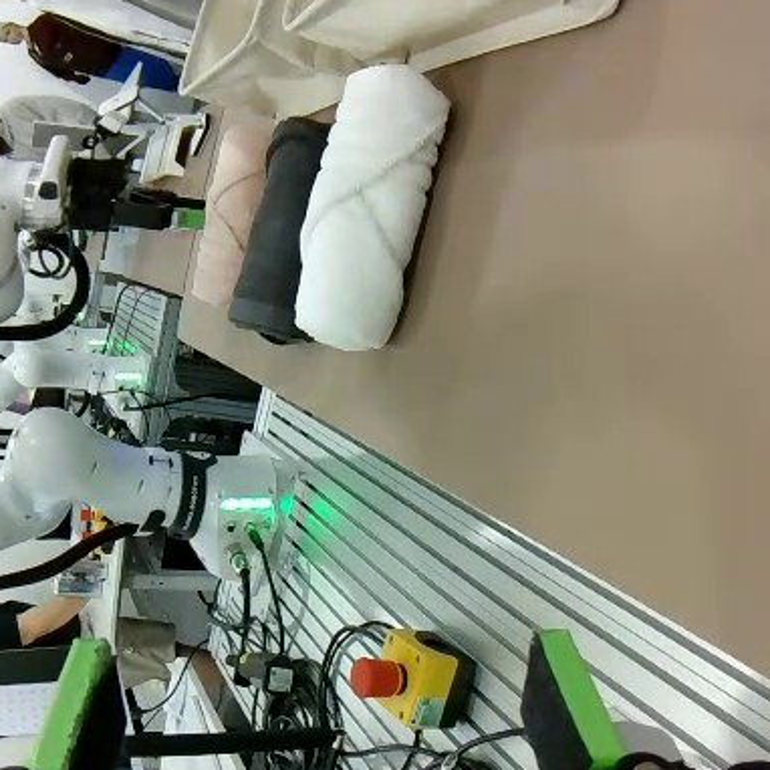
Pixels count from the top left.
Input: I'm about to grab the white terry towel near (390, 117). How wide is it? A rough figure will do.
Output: roughly 9 cm
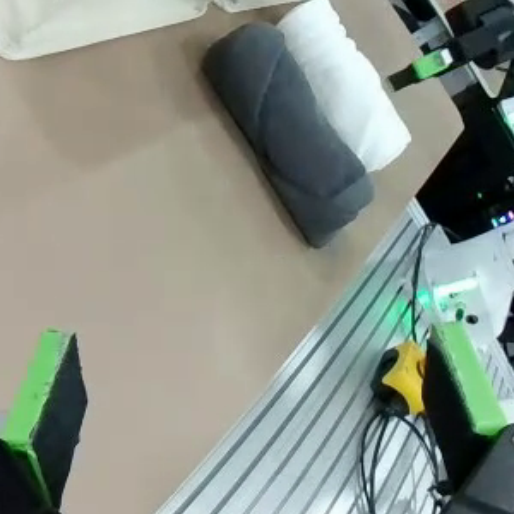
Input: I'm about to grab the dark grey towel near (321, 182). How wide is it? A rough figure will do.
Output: roughly 7 cm
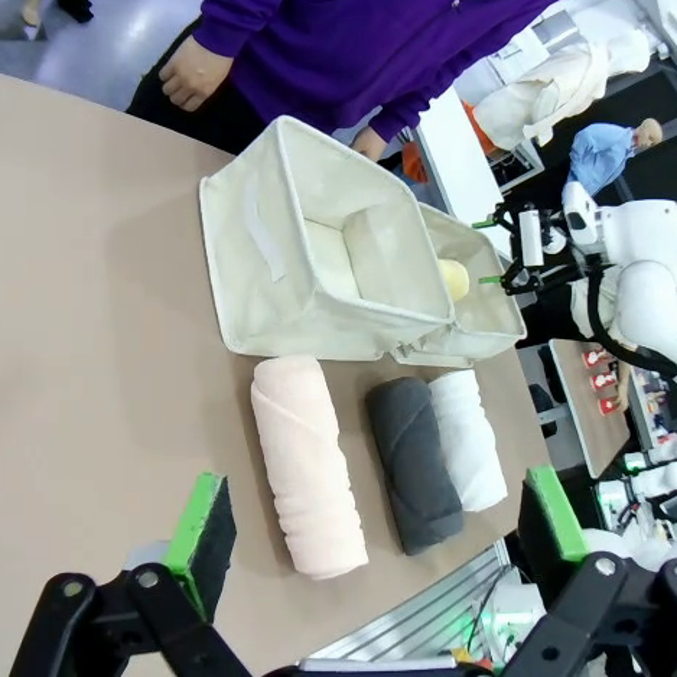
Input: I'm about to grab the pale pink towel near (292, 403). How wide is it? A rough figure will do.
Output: roughly 7 cm
